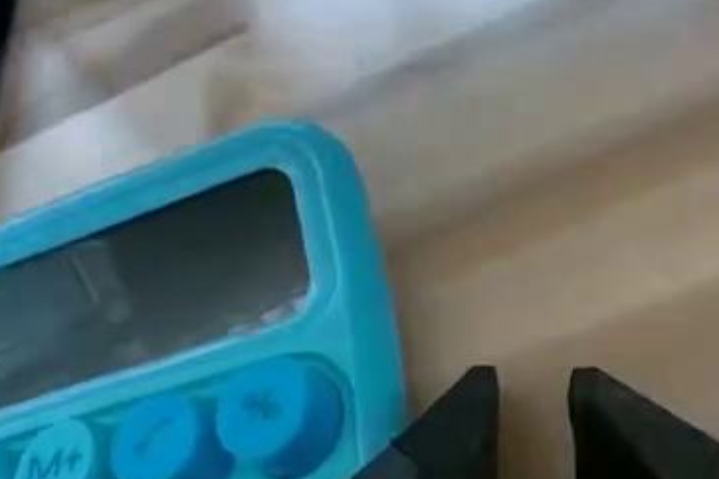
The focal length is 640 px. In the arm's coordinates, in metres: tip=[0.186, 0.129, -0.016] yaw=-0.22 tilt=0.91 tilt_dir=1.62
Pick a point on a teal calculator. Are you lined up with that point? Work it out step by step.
Teal calculator: pixel (135, 398)
Where the gripper would land if lowered vertically: (518, 401)
Offset right in the picture ~ -0.058 m
Offset up in the picture ~ -0.001 m
Picture right, in the arm's axes = (cos(yaw), sin(yaw)) = (cos(-0.22), sin(-0.22)) = (0.976, -0.218)
Picture up, in the arm's axes = (-sin(yaw), cos(yaw)) = (0.218, 0.976)
Move = offset right * picture right + offset up * picture up = -0.058 * (0.976, -0.218) + (-0.001) * (0.218, 0.976) = (-0.057, 0.012) m
Target = tip + move = (0.186, 0.129) + (-0.057, 0.012) = (0.129, 0.141) m
Length of the move = sqrt((-0.057)**2 + 0.012**2) = 0.058 m
Lined up (within 0.02 m)? 0.058 >= 0.02, so no
